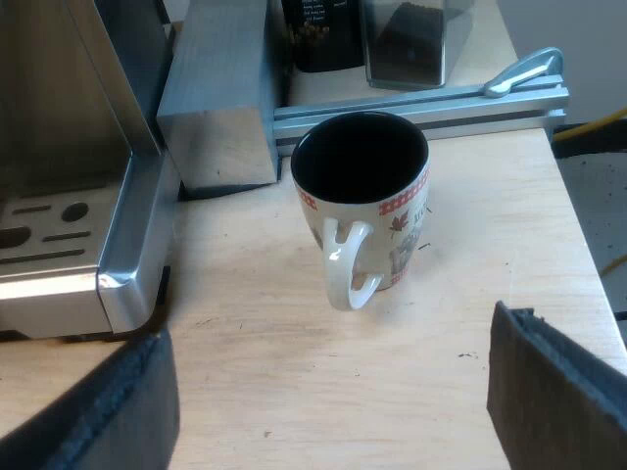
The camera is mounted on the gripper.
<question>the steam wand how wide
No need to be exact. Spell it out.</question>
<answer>Not in this picture</answer>
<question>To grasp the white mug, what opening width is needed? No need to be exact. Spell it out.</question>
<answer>Seventy-five millimetres</answer>
